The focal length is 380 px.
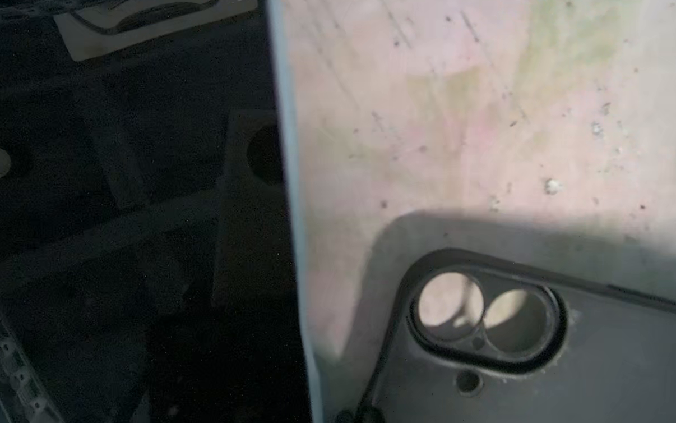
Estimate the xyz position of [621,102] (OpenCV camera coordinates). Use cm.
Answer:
(7.8, -2.8, 9.9)

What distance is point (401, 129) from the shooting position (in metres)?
0.091

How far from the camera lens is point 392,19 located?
0.087 meters

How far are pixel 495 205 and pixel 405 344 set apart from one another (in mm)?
41

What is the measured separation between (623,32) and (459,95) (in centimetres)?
5.0

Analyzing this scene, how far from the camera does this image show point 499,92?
9.3cm

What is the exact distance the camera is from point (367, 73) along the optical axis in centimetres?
8.8

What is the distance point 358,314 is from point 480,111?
2.23 inches

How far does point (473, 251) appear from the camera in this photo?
0.097m

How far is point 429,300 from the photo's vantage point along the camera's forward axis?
9.4 cm

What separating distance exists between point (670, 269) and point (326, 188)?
10.6 cm

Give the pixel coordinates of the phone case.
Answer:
(619, 411)

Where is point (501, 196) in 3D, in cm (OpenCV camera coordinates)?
(4.3, -0.3, 9.7)

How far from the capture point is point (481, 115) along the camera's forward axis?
3.67 inches

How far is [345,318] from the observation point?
3.73 inches
